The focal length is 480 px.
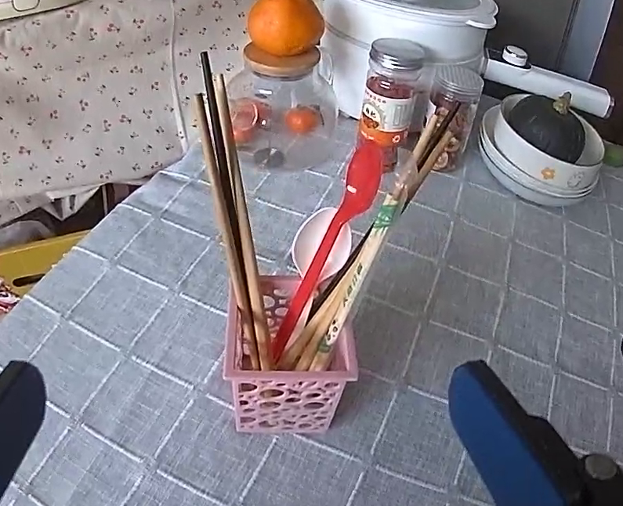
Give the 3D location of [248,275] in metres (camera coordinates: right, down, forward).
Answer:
(-0.039, 0.014, 0.296)

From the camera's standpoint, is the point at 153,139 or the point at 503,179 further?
the point at 153,139

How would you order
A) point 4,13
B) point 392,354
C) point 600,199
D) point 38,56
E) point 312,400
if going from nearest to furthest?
point 312,400 < point 392,354 < point 4,13 < point 38,56 < point 600,199

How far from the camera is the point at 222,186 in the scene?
0.27 metres

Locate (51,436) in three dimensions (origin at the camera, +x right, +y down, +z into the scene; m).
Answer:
(-0.193, 0.144, 0.309)

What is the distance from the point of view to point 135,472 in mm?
305

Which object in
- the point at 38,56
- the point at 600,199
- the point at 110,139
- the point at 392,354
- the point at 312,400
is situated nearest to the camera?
the point at 312,400

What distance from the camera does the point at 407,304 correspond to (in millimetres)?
437

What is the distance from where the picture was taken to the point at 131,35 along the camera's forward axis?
0.58 m

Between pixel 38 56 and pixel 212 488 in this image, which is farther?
pixel 38 56

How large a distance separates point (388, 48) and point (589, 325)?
1.165 ft

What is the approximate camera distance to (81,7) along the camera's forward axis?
0.53 meters

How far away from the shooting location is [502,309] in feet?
1.46

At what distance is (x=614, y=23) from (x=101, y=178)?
35.44 inches

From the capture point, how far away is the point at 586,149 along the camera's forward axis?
1.726ft

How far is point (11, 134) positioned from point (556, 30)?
914mm

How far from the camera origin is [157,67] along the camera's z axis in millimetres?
647

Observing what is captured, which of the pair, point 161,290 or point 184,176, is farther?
point 184,176

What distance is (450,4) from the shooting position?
20.54 inches

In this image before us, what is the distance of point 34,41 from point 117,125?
0.598ft

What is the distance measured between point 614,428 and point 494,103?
0.53m

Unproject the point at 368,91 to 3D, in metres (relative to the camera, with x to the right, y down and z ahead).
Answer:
(0.065, -0.173, 0.498)

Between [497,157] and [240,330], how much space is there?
1.316 ft
